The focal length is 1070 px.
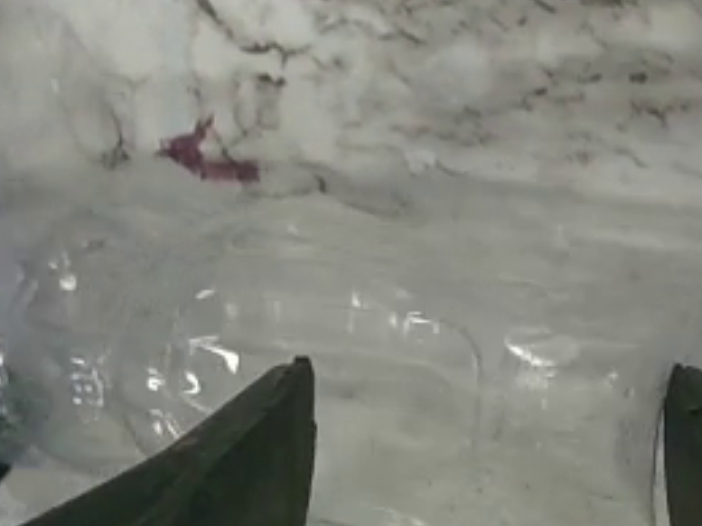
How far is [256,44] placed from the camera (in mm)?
227

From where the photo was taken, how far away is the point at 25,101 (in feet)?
0.893

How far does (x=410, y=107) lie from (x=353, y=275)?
1.53 inches

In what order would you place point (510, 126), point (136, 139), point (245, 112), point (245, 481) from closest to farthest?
point (245, 481), point (510, 126), point (245, 112), point (136, 139)

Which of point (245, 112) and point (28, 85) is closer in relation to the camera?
point (245, 112)

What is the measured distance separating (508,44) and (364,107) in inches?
1.40

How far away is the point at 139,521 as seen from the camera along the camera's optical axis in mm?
97

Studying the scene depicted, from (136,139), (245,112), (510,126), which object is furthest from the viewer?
(136,139)

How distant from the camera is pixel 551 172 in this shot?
0.199m

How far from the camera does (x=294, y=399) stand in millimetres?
140

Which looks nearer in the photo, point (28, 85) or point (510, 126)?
point (510, 126)

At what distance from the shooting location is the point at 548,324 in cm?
20.8

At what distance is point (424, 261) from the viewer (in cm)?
22.1

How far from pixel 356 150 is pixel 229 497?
0.122 m

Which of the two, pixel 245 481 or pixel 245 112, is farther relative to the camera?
pixel 245 112

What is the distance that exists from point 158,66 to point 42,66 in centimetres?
3.7

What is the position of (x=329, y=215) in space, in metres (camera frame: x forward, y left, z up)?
(0.232, 0.004, 0.010)

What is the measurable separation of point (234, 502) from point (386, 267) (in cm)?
11.7

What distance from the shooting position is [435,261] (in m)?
0.220

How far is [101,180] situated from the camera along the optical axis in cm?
26.7

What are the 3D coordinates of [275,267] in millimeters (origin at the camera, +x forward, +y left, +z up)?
(235, 16, -1)

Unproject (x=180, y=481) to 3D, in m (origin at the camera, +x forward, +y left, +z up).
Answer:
(0.106, 0.016, -0.021)

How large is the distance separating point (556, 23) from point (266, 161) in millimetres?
76
